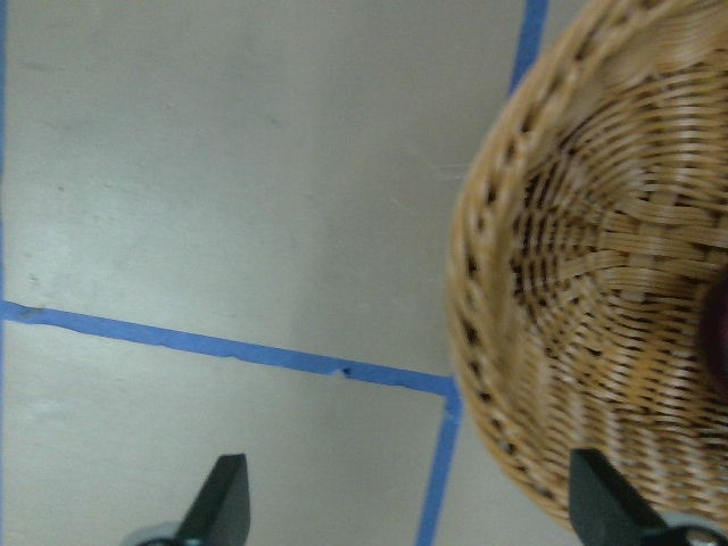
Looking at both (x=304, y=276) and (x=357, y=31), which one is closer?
(x=357, y=31)

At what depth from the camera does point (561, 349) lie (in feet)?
0.841

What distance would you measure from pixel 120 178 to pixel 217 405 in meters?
0.124

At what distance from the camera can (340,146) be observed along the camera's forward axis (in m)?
0.246

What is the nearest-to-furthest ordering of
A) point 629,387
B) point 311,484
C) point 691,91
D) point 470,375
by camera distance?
point 470,375
point 691,91
point 629,387
point 311,484

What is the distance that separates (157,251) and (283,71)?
0.347 ft

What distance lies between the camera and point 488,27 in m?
0.234

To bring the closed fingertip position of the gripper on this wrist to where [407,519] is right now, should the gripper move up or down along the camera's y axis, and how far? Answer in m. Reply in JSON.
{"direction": "down", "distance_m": 0.077}

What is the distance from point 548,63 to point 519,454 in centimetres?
14.5

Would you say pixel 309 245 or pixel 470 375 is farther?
pixel 309 245

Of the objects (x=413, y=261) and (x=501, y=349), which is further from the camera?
(x=413, y=261)

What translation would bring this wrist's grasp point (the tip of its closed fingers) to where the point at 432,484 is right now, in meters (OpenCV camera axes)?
(0.024, 0.055, 0.123)

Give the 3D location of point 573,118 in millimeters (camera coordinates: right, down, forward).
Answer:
(88, -65, 223)

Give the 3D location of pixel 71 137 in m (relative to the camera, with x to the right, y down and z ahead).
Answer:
(-0.139, -0.064, 0.249)

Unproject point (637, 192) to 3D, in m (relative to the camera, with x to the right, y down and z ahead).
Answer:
(0.121, -0.036, 0.237)

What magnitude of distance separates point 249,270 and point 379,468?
0.125m

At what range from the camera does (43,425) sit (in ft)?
0.924

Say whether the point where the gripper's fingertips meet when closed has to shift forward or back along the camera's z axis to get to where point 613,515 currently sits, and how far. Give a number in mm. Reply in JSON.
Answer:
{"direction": "back", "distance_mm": 42}

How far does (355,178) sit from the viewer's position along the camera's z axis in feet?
0.818

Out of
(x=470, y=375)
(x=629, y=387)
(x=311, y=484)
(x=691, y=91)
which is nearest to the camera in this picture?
(x=470, y=375)

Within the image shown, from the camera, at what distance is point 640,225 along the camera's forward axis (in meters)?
0.239

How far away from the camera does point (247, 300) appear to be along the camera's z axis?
0.264m

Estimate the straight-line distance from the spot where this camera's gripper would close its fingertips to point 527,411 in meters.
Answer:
0.085

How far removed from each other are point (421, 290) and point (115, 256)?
15.2 centimetres

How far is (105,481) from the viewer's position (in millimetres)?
288

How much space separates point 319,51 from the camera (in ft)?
0.780

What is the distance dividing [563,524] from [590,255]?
117 millimetres
